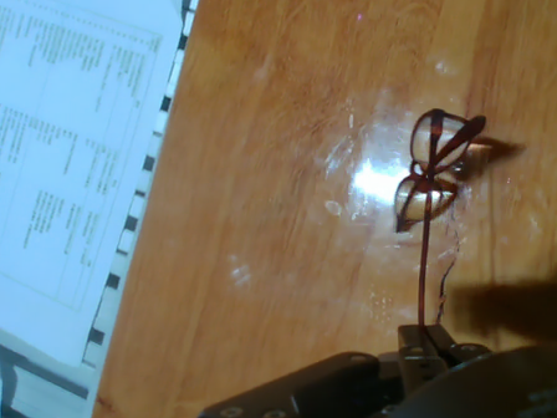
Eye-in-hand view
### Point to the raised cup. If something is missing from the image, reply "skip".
skip

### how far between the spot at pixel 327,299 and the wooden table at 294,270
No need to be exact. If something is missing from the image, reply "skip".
3 cm

